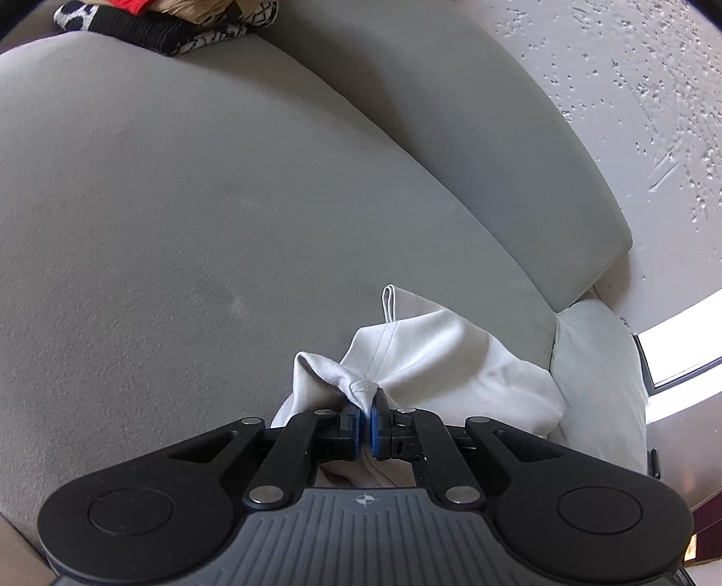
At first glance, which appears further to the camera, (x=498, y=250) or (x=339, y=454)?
(x=498, y=250)

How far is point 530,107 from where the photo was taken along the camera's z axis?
1.459 feet

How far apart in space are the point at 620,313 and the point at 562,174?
19.46 inches

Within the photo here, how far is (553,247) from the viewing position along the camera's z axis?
0.528 meters

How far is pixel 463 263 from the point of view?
37.4 centimetres

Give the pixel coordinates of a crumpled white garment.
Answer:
[446,360]

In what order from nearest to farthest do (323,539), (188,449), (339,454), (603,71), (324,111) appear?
1. (323,539)
2. (188,449)
3. (339,454)
4. (324,111)
5. (603,71)

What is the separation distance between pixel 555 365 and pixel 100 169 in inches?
22.81

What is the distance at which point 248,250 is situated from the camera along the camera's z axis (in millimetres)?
189

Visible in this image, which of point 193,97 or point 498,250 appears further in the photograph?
point 498,250

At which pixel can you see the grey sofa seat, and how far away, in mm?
[180,225], 164 mm

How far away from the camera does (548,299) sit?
57.0 cm

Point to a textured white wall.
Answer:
(632, 90)

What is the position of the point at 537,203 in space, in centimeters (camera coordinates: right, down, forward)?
(28.5, -17.8, 50.3)

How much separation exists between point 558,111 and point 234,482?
0.658 meters

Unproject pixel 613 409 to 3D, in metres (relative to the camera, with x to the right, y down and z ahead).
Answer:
(0.382, 0.161, 0.405)

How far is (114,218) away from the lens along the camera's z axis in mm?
136

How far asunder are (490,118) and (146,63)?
49.0 centimetres

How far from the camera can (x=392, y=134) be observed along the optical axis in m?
0.497

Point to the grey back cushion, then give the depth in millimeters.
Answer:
[451,135], 483 millimeters

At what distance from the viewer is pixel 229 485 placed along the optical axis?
61mm
